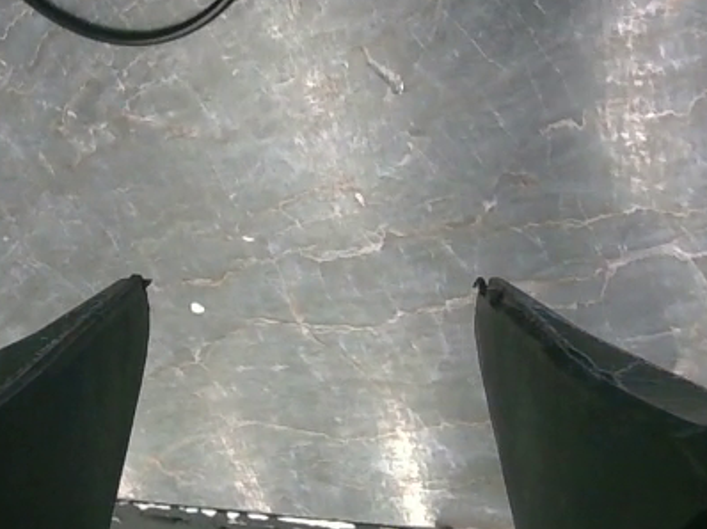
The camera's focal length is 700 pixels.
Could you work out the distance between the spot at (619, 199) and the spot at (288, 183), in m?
0.133
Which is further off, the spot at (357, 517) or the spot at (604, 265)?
spot at (357, 517)
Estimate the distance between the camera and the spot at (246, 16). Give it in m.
0.264
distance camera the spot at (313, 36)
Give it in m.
0.262
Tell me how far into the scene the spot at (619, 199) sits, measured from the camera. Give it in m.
0.267
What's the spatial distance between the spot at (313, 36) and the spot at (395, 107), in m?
0.042
